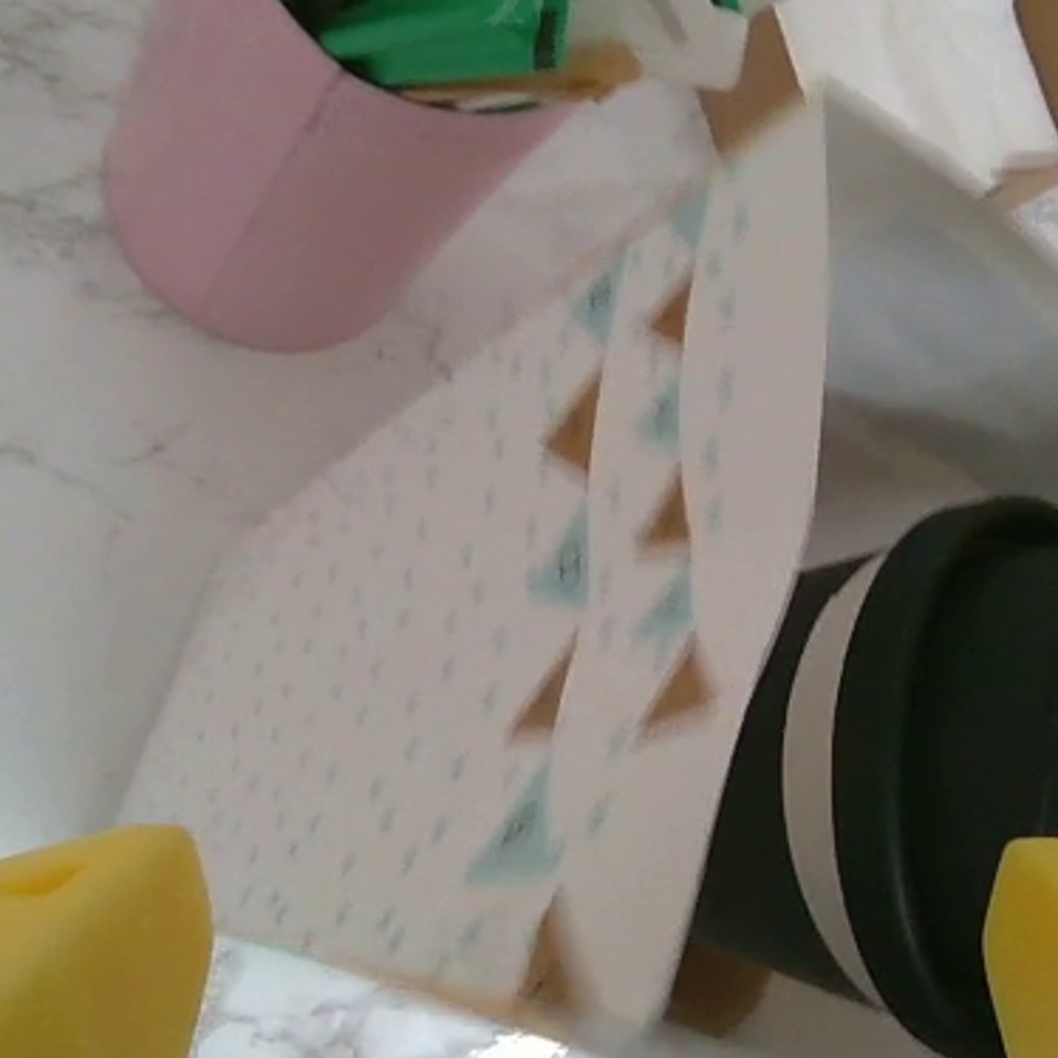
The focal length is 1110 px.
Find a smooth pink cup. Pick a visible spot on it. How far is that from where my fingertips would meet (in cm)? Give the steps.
Where the fingertips would meet: pixel (600, 894), depth ≈ 9.5 cm
Smooth pink cup: pixel (284, 196), depth ≈ 27.6 cm
Ahead = object depth − fingertip depth = 27.6 − 9.5 = 18.1 cm
Right of the fingertips ≈ -7.7 cm
Down from the fingertips ≈ -11.8 cm
Total distance = √(ahead² + right² + down²) = √(18.1² + (-7.7)² + (-11.8)²) = 22.9 cm
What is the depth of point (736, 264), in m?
0.14
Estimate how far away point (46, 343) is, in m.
0.34
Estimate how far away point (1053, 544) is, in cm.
17.4
